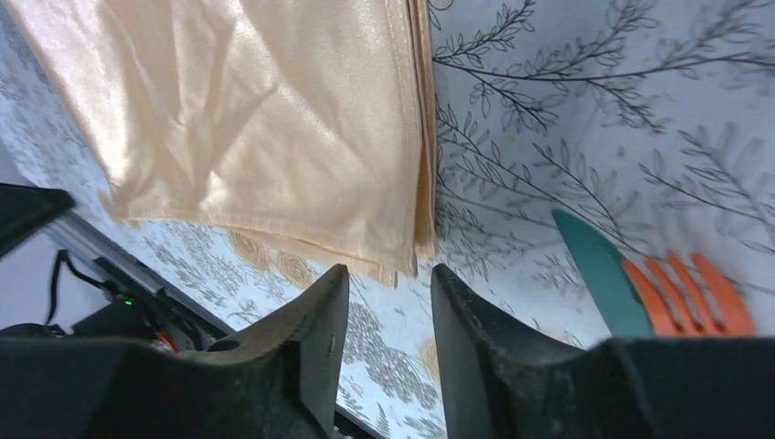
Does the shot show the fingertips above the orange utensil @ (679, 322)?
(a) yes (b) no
(a) yes
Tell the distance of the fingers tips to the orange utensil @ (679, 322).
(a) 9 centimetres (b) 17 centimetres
(a) 9 centimetres
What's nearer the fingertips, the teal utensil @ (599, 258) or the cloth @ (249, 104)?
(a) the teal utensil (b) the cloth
(a) the teal utensil
